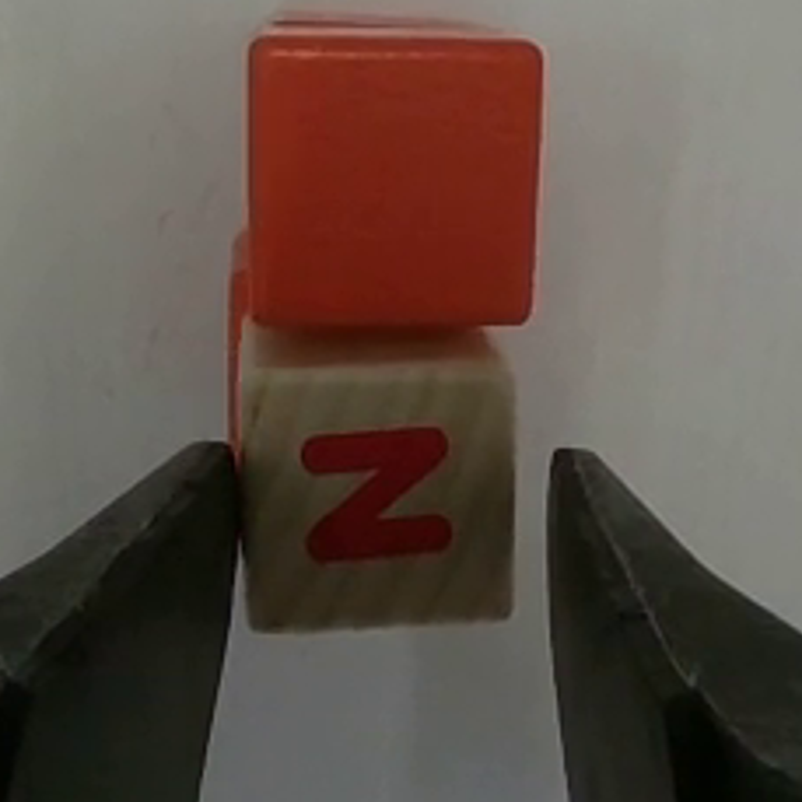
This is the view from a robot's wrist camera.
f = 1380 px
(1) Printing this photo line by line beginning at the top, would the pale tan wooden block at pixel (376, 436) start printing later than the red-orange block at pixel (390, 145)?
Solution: Yes
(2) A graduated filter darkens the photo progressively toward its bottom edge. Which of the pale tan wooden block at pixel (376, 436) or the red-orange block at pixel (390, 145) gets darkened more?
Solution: The pale tan wooden block
